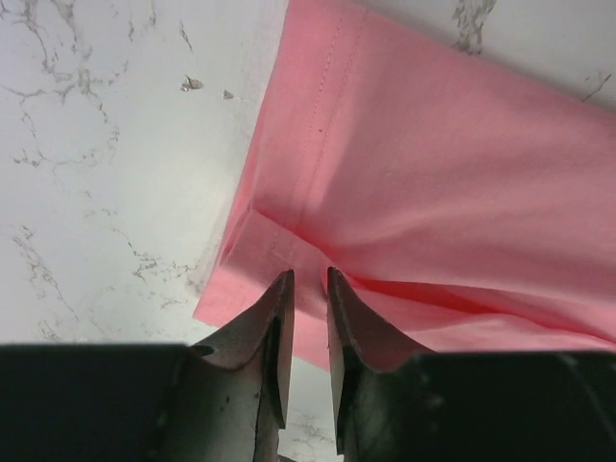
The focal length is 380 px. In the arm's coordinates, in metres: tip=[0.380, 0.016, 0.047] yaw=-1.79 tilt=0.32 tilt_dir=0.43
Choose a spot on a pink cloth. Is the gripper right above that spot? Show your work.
Pink cloth: at (420, 168)
Where the gripper would land: (320, 241)
Error right in the picture ~ 0.037 m
Error up in the picture ~ 0.039 m
Picture right, in the arm's axes = (cos(yaw), sin(yaw)) = (cos(-1.79), sin(-1.79)) = (-0.217, -0.976)
Picture up, in the arm's axes = (-sin(yaw), cos(yaw)) = (0.976, -0.217)
Move = error right * picture right + error up * picture up = 0.037 * (-0.217, -0.976) + 0.039 * (0.976, -0.217) = (0.030, -0.045) m
Target = tip + move = (0.380, 0.016) + (0.030, -0.045) = (0.410, -0.029) m
Distance to move = sqrt(0.030**2 + (-0.045)**2) = 0.054 m
Lined up (within 0.02 m)? 0.054 >= 0.02, so no
